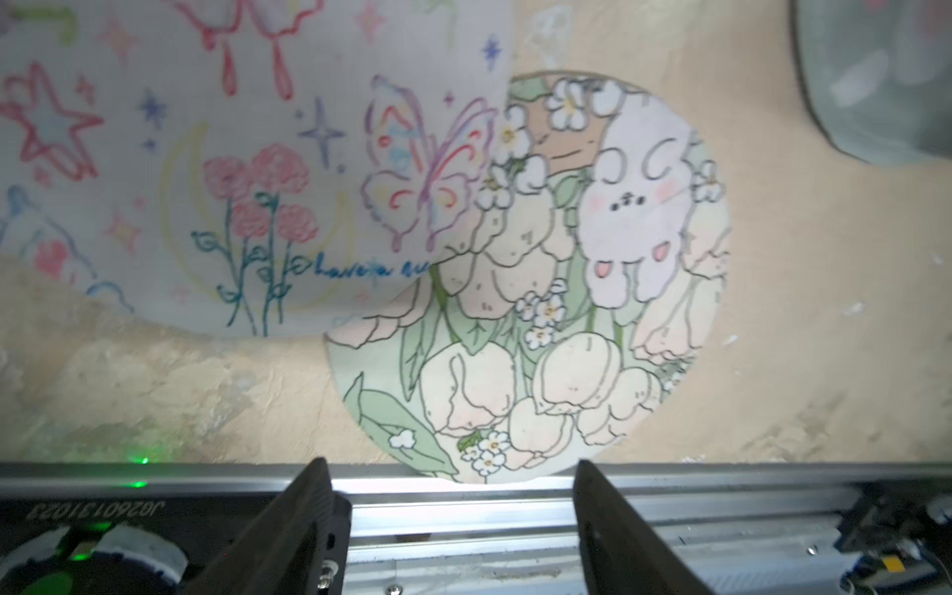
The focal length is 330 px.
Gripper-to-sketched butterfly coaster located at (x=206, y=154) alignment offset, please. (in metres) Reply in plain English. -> Needs 0.079 meters to the left and 0.077 meters up to point at the sketched butterfly coaster located at (x=206, y=154).
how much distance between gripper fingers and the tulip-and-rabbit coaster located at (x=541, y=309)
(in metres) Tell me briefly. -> Roughly 0.075 meters.
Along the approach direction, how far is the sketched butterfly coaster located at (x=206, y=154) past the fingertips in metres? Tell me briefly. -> 0.046 meters from the fingertips.
